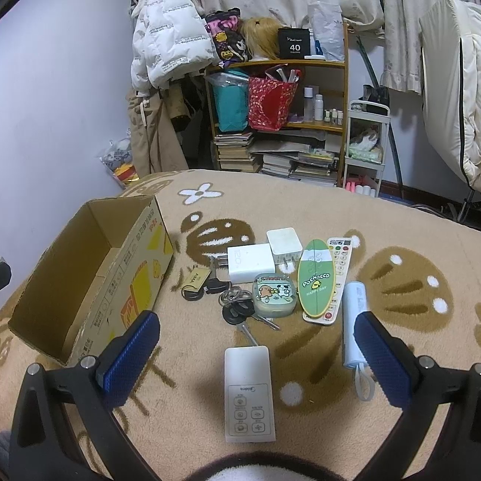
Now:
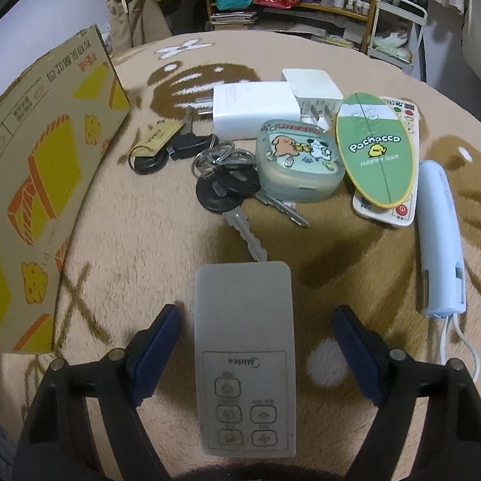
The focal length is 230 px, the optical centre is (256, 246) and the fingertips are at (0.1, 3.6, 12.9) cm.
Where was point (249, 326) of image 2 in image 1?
[250, 373]
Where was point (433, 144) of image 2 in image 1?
[367, 261]
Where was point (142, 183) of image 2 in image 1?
[190, 306]
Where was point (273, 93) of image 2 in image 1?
[260, 256]
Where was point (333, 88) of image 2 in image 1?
[297, 242]
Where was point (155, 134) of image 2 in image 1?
[195, 277]
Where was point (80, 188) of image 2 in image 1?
[150, 303]
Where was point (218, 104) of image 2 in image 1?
[231, 263]
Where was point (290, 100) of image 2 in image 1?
[269, 260]
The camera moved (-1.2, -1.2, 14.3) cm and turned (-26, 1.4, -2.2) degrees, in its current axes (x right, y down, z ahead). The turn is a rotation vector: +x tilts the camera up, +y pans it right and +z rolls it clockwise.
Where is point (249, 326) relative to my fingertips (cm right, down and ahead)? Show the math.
Match in image 1: (250, 373)
Lens distortion: too large to triangulate
Depth by eye ≈ 10.2 cm
Right of the camera ≈ -0.3 cm
Down from the camera ≈ 3.7 cm
Offset = (right, down, depth) − fingertips = (-0.3, 3.7, 10.2) − (0.1, 3.6, 12.9) = (-0.4, 0.1, -2.7) cm
Would closing now pinch that exact spot? maybe
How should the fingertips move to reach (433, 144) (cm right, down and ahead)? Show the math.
Match in image 1: (367, 261)
Lens distortion: too large to triangulate
Depth by eye ≈ 15.7 cm
Right of the camera ≈ 17.3 cm
Down from the camera ≈ -10.1 cm
Offset = (right, down, depth) − fingertips = (17.3, -10.1, 15.7) − (0.1, 3.6, 12.9) = (17.2, -13.7, 2.8) cm
Would closing now pinch that exact spot? no
